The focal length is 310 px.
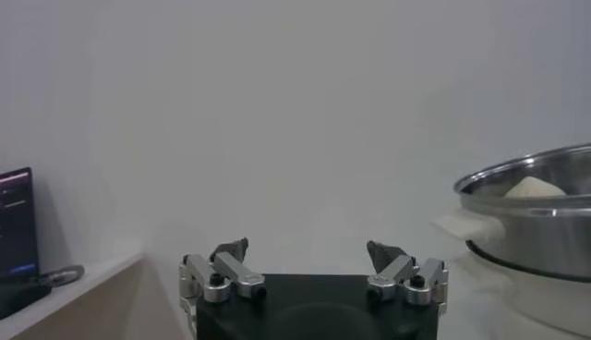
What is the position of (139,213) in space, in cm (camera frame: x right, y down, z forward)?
(-34.9, 8.7, 67.9)

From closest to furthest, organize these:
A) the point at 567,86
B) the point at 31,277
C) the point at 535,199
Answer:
1. the point at 535,199
2. the point at 31,277
3. the point at 567,86

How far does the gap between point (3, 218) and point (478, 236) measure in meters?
0.89

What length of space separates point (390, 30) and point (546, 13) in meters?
0.33

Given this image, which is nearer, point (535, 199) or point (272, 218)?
point (535, 199)

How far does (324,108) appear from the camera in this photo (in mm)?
647

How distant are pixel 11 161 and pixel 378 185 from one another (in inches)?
32.27

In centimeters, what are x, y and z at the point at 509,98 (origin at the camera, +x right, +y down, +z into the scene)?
(45.9, -16.4, 64.8)

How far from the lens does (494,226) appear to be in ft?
0.99

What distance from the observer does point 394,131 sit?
65.0 centimetres

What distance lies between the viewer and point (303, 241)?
67.4cm

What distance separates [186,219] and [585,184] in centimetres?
71.1

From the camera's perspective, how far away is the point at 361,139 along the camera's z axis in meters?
0.65

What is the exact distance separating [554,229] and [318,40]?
1.734 ft

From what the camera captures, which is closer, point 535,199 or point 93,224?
point 535,199

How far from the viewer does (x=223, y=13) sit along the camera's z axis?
2.079 ft

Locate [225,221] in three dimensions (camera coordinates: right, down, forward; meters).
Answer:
(-0.155, 0.102, 0.674)

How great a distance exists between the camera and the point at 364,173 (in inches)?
25.89

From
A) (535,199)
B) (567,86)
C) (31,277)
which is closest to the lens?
(535,199)

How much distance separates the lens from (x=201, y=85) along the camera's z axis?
2.127 ft

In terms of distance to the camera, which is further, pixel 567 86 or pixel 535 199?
pixel 567 86

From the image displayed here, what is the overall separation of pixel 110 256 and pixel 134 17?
20.82 inches

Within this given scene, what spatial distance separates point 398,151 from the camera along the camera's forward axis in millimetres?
653
